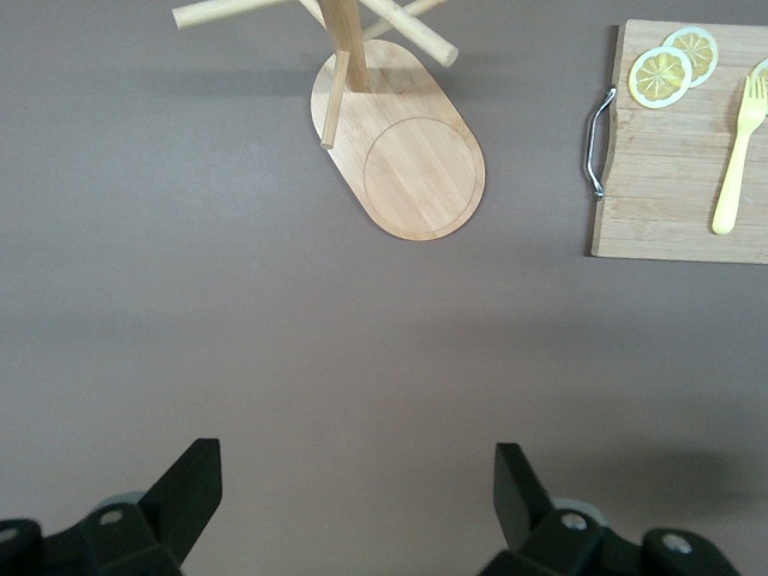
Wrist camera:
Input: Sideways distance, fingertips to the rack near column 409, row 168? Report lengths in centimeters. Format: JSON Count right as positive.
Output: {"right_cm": 3.3}
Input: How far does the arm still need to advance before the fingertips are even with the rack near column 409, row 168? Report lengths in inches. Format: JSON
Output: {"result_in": 13.5}
